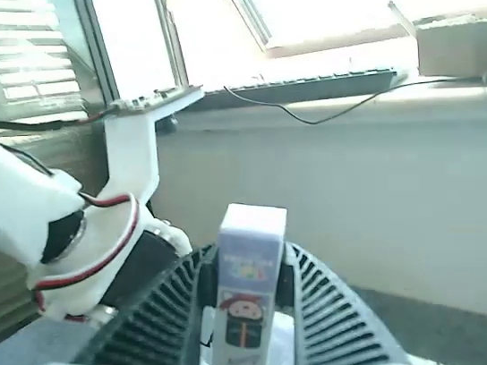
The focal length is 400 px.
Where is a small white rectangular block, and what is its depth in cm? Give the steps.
Location: (249, 292)
Edge pixels: (216, 296), (275, 300)
Size in pixels = sqrt((275 - 216)^2 + (300 - 296)^2) = 59 px
Real size ≈ 1.7 cm
Distance = focal length * real size / size in pixels = 400 * 1.7 / 59 = 11.5 cm
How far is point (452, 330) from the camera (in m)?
0.463
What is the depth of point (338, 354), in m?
0.082
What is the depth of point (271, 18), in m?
0.971
